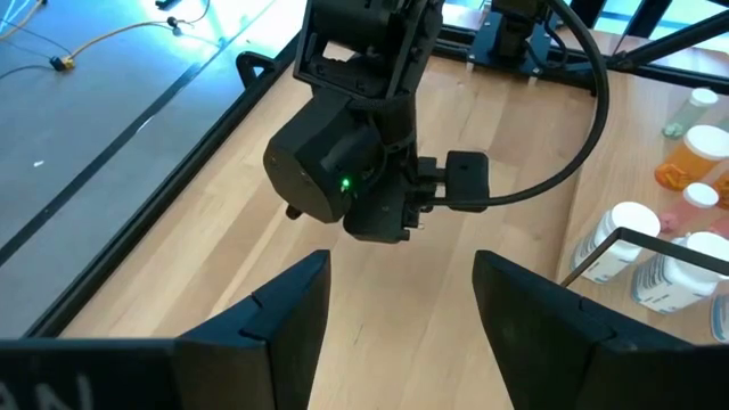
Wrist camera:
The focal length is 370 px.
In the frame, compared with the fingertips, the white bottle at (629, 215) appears higher.
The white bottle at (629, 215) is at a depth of 325 mm.
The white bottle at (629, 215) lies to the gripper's right.
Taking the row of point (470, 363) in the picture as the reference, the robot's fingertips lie above it.
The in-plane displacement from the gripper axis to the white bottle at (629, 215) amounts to 222 mm to the right and 61 mm down.
